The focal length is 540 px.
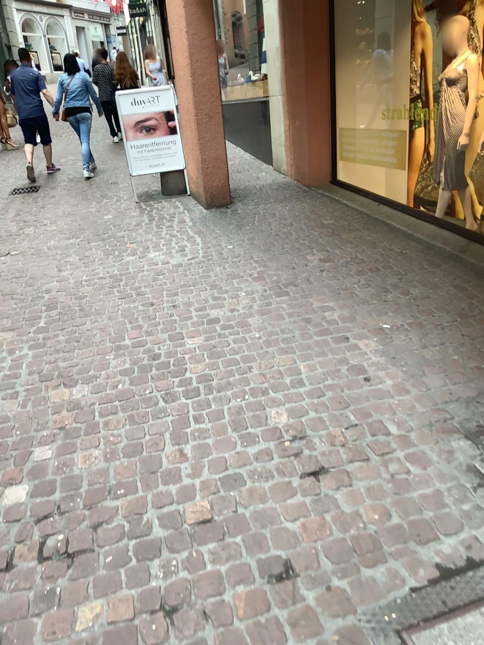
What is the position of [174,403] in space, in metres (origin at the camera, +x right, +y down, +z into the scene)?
(-0.33, 0.43, 2.60)

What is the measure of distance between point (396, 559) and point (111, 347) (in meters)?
1.99

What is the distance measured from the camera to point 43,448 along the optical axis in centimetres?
237

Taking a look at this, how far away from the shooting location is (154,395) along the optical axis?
2.67 m

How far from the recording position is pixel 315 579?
1690mm

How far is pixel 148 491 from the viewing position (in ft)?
6.84

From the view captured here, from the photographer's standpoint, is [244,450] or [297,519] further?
[244,450]

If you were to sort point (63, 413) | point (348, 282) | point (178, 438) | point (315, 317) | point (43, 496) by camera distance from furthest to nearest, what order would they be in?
1. point (348, 282)
2. point (315, 317)
3. point (63, 413)
4. point (178, 438)
5. point (43, 496)

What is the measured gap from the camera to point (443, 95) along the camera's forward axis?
4.47m

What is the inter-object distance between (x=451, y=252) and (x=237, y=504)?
276cm

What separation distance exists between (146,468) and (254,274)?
200 centimetres

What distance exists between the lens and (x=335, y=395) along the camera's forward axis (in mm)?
2537

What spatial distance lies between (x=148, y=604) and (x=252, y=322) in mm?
1856

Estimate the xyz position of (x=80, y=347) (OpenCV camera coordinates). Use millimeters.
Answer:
(-954, 192, 3186)

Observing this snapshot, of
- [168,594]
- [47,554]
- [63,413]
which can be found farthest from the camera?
[63,413]

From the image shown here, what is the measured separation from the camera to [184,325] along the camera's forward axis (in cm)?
332

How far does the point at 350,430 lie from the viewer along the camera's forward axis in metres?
2.31

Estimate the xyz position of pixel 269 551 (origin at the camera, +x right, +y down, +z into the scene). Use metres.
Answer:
(0.10, 0.79, 1.79)

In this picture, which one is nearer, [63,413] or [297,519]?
[297,519]

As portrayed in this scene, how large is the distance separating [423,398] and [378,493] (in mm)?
642

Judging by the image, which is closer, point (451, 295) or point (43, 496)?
point (43, 496)

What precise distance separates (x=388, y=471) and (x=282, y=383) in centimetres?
74

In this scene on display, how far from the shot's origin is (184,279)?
394 centimetres
